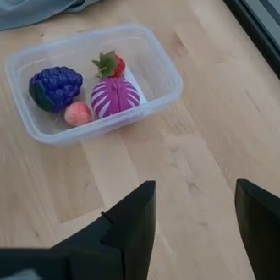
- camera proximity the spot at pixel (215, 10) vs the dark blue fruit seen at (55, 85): The dark blue fruit seen at (55, 85)
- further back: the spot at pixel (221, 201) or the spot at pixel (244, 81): The spot at pixel (244, 81)
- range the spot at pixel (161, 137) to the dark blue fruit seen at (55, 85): 13cm
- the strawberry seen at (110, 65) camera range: 34cm
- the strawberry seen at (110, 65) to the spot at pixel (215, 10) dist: 23cm
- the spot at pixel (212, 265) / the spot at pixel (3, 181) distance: 24cm
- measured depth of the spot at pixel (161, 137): 34cm
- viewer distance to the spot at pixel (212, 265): 28cm
